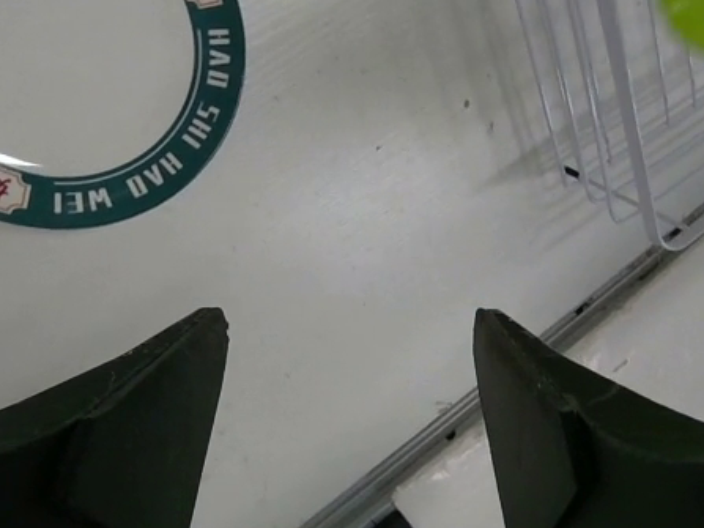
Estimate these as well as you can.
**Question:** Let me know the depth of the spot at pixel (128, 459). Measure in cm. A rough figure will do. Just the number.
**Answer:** 9

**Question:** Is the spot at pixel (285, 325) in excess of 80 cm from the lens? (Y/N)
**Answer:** N

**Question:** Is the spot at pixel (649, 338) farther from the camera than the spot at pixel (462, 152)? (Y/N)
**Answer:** Y

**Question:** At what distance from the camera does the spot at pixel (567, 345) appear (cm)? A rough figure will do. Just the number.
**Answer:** 53

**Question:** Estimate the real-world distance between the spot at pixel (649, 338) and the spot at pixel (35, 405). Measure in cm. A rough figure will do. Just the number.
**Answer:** 58

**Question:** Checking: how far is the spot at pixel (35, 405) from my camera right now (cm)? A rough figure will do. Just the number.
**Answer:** 9

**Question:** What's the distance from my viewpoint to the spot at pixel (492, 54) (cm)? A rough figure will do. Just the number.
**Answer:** 41

